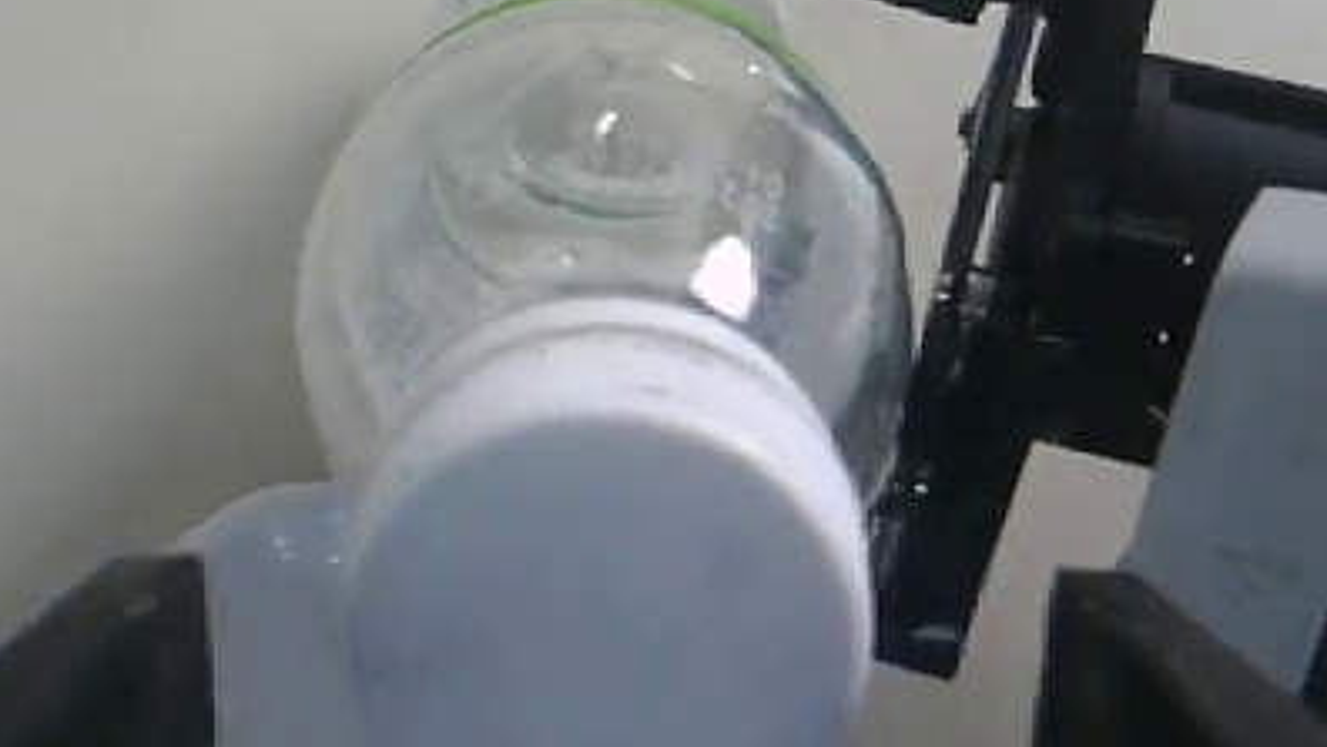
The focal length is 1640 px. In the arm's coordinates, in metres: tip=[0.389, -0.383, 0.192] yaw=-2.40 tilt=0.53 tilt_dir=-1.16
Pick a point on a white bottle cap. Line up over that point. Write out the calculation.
White bottle cap: at (618, 624)
Where the gripper would land: (649, 686)
Offset right in the image ≈ -0.003 m
Offset up in the image ≈ 0.004 m
Image right, in the arm's axes = (cos(yaw), sin(yaw)) = (cos(-2.40), sin(-2.40)) = (-0.737, -0.675)
Image up, in the arm's axes = (-sin(yaw), cos(yaw)) = (0.675, -0.737)
Move = offset right × image right + offset up × image up = -0.003 × (-0.737, -0.675) + 0.004 × (0.675, -0.737) = (0.005, -0.001) m
Target = tip + move = (0.389, -0.383) + (0.005, -0.001) = (0.394, -0.384) m
Length of the move = √(0.005² + (-0.001)²) = 0.005 m
Lined up before the move (within 0.02 m)? 0.005 < 0.02, so yes
